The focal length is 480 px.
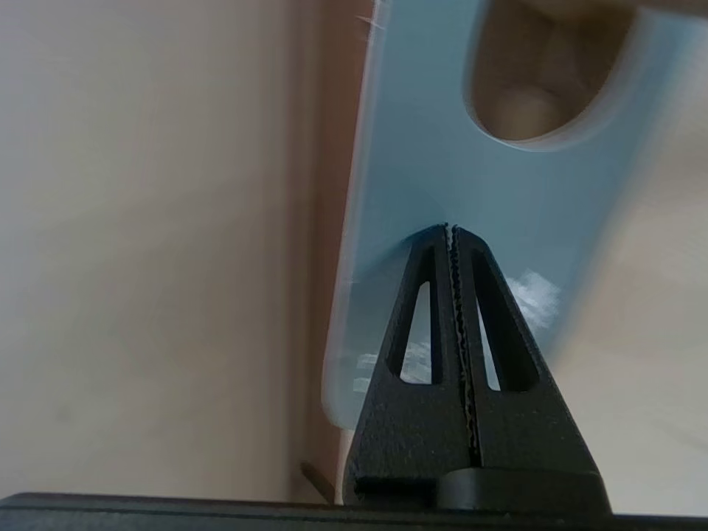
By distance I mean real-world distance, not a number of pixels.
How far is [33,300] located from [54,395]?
4.92 inches

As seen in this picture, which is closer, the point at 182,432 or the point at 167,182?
the point at 167,182

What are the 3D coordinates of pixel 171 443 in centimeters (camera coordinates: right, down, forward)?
(-25.4, 25.1, 69.5)

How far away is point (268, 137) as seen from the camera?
54.4 cm

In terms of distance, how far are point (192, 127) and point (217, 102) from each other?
3.5 cm

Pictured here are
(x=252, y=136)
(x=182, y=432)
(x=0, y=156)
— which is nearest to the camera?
(x=0, y=156)

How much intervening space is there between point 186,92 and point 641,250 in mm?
419

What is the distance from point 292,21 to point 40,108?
0.242 meters

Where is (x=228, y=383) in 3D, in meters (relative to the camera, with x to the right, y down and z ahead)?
(-0.182, 0.174, 0.721)

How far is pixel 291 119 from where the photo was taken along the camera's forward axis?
0.554 m

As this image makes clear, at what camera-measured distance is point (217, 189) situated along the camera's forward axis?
0.538 meters

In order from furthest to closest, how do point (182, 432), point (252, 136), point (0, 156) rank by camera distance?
point (182, 432) → point (252, 136) → point (0, 156)

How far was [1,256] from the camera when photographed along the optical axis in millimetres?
443

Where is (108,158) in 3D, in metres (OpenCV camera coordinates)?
(-0.219, -0.096, 0.452)

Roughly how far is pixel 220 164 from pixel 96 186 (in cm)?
11.9

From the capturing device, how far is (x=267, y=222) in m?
0.611

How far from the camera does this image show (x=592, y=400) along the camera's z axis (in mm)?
212

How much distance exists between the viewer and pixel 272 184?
1.913 feet

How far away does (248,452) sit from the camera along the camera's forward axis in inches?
32.62

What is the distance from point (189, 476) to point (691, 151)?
0.794 m

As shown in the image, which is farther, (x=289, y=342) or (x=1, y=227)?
(x=289, y=342)

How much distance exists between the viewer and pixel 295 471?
38.70 inches

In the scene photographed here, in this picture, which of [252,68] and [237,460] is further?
[237,460]
